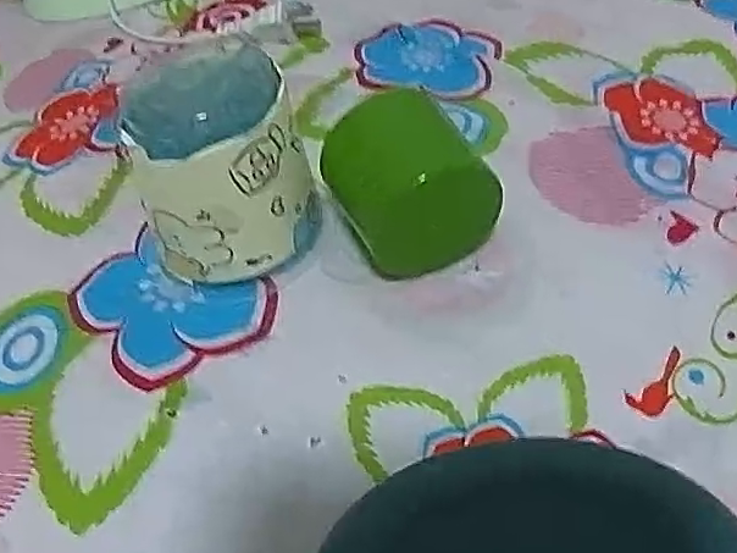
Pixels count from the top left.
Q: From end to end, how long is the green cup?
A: Estimated 2.6 inches.
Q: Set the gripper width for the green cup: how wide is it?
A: Maybe 1.9 inches.
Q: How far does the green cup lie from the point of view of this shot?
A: 9.4 inches, roughly.
